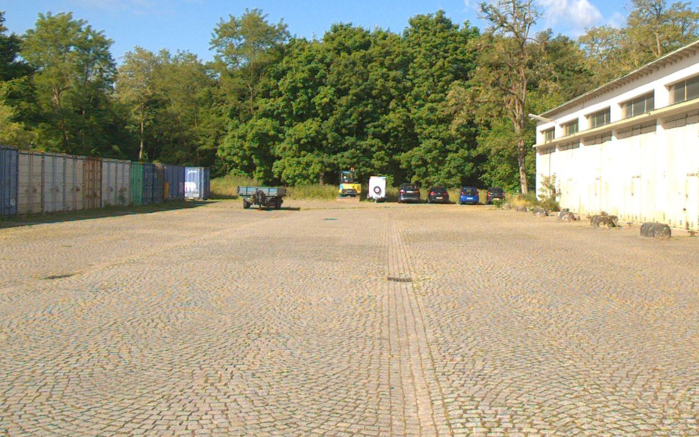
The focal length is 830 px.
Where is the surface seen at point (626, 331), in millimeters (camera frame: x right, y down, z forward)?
(2890, 1135, 8491)

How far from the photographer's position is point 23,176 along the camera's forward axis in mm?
33157

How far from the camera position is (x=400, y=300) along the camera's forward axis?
11.8 m

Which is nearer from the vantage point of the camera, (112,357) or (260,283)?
(112,357)

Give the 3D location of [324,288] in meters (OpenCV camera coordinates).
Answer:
(-0.39, 1.04, 13.16)

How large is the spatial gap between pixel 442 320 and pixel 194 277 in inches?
226

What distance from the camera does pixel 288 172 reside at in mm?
80235

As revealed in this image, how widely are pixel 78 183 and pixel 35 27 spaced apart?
44.1 m

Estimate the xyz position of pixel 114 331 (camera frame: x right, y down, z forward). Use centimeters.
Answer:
(-246, 113, 892)

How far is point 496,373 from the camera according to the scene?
272 inches

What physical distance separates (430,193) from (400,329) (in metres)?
60.6

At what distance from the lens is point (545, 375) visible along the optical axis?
6695 millimetres

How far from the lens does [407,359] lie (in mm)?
7795

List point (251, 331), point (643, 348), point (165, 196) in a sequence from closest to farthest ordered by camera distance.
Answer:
point (643, 348) → point (251, 331) → point (165, 196)

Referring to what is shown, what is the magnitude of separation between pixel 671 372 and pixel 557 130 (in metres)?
41.5

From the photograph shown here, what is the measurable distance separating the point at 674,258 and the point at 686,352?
387 inches

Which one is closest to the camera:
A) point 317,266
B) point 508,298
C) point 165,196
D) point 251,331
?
point 251,331

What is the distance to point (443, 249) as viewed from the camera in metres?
20.6

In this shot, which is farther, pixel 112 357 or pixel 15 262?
pixel 15 262

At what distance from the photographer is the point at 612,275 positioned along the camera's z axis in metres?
13.7

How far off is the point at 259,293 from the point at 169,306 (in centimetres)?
169

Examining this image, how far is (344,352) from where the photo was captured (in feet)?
26.0

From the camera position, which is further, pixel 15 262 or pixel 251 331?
pixel 15 262
